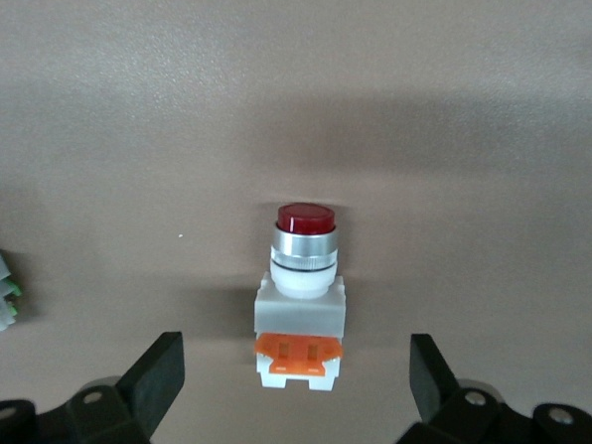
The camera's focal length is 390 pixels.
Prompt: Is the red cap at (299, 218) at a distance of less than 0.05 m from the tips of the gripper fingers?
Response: nope

